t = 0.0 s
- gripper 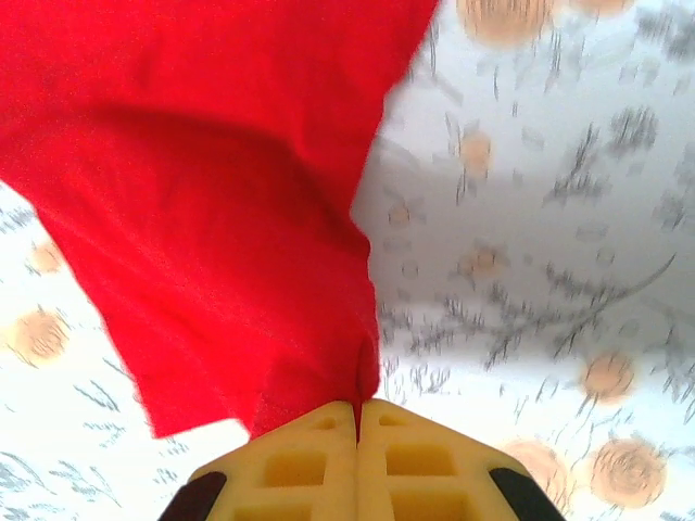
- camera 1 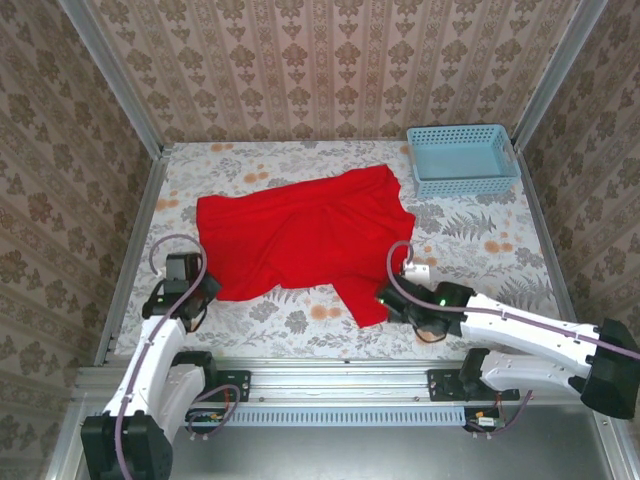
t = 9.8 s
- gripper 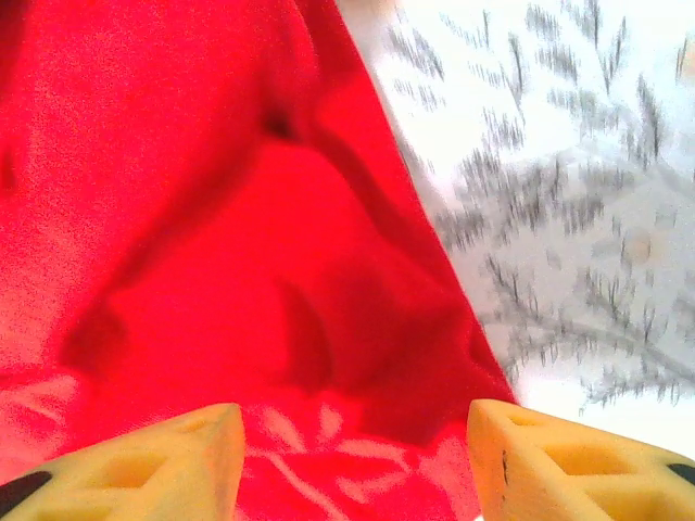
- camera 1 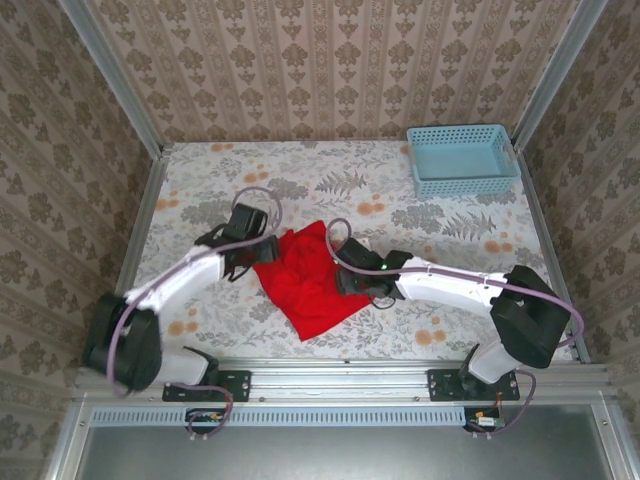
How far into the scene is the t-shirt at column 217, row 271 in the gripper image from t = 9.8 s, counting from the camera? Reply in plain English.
16.2 centimetres.
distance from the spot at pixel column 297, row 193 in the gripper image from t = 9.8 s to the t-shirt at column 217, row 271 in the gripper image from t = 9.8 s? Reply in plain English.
4.3 centimetres or so.
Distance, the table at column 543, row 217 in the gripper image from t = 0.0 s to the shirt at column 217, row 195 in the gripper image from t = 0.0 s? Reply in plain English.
Looks like 13.6 centimetres.
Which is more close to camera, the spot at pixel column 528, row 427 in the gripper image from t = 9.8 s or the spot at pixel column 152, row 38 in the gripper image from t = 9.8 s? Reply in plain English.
Should be the spot at pixel column 528, row 427 in the gripper image from t = 9.8 s.
